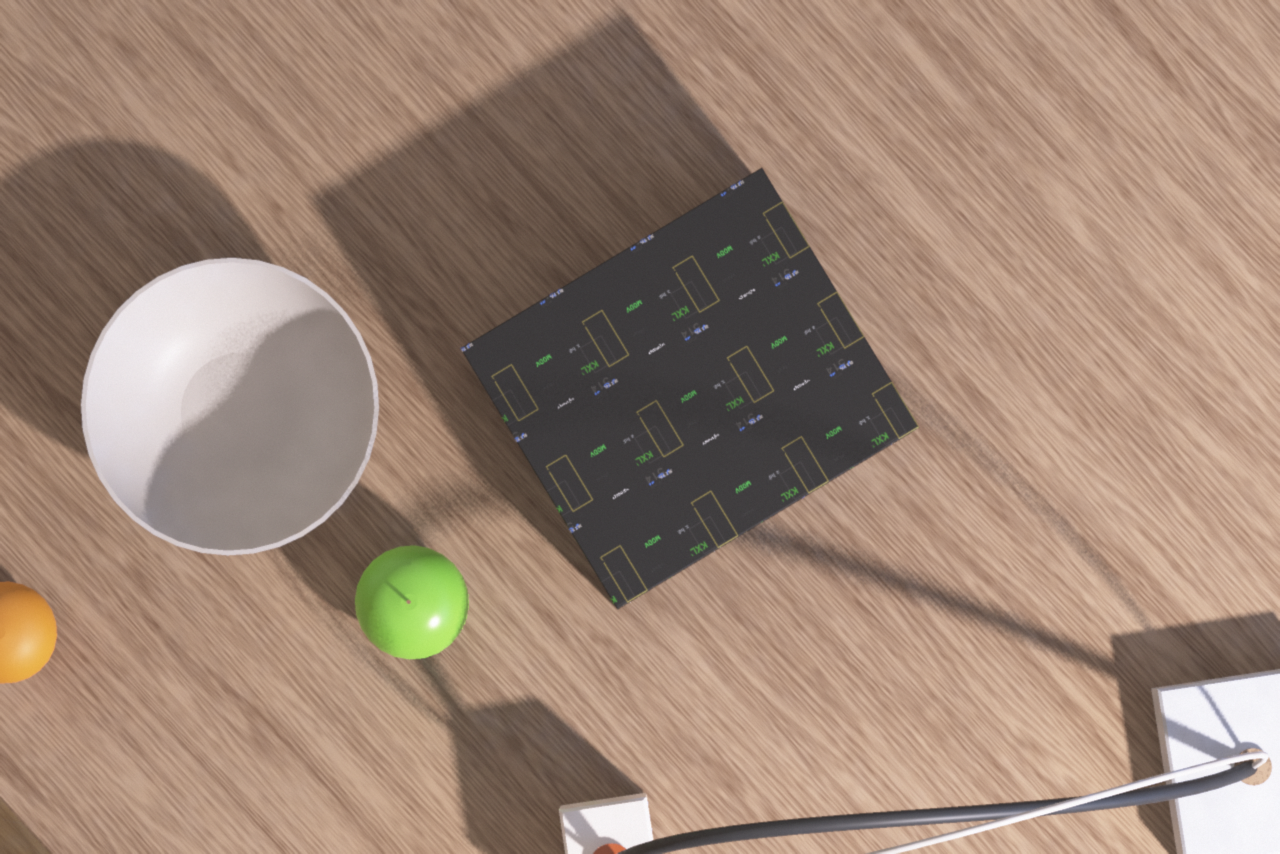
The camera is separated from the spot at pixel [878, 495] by 280 cm.
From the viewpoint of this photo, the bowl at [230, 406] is 280 cm away.
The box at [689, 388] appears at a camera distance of 272 cm.
